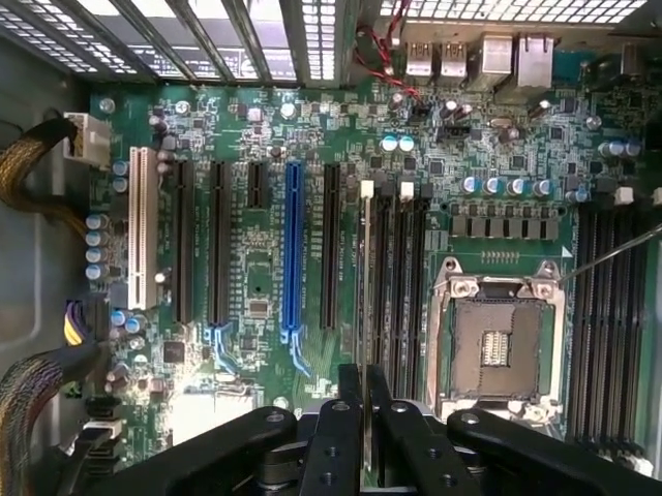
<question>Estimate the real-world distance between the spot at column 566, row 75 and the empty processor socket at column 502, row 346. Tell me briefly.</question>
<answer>Around 6 in, point to point.</answer>
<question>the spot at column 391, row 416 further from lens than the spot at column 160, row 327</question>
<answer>No</answer>
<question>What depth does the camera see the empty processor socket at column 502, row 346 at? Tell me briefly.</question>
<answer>About 9 in from the camera.</answer>
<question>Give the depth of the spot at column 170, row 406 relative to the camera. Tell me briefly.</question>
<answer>Somewhere near 9 in.</answer>
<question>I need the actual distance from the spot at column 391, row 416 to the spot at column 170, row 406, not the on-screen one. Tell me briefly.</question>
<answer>Just about 7 in.</answer>
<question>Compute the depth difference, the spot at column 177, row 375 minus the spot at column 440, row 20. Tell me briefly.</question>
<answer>2 in behind.</answer>
